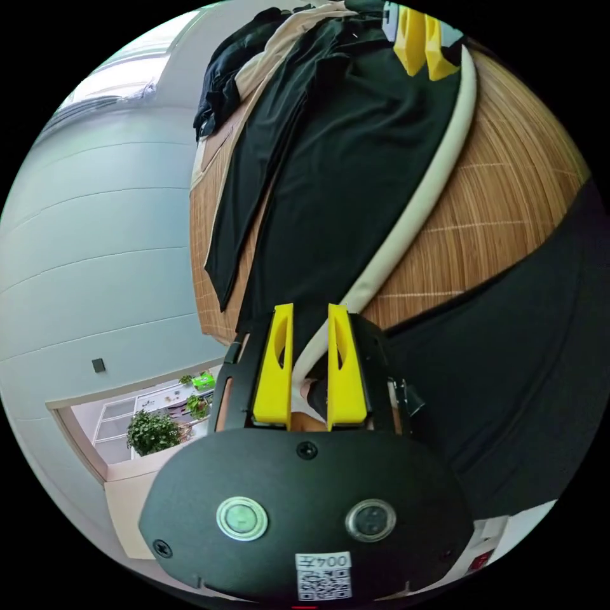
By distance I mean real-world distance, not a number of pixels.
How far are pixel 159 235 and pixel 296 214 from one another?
1.55 m

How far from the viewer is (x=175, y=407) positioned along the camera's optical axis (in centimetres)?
323.1

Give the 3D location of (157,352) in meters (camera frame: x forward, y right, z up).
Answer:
(1.152, -1.250, -0.354)

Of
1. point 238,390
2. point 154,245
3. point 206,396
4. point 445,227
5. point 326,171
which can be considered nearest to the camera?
point 238,390

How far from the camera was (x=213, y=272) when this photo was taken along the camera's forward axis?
0.65m

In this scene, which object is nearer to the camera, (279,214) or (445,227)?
(445,227)

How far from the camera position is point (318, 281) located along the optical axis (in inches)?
11.76

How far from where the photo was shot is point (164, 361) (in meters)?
1.19

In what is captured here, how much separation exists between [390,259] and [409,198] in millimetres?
82

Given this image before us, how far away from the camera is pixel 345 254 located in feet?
0.83

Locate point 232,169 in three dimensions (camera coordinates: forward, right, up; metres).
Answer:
(0.431, -0.240, 0.445)

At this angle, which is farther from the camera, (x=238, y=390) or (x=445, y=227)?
(x=445, y=227)

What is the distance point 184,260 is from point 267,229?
1389 millimetres

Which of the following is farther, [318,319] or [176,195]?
[176,195]

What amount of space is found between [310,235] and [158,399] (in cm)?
515.5

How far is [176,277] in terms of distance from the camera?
1274 millimetres

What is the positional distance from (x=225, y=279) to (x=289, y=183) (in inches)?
15.35

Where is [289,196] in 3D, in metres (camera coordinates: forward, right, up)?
(0.307, -0.036, 0.221)

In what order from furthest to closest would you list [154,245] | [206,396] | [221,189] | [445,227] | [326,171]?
[206,396]
[154,245]
[221,189]
[326,171]
[445,227]

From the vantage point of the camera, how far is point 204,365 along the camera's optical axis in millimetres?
1449

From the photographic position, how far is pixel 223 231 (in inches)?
21.32

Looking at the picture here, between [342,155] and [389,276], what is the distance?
203mm

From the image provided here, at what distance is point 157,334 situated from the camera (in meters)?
1.16
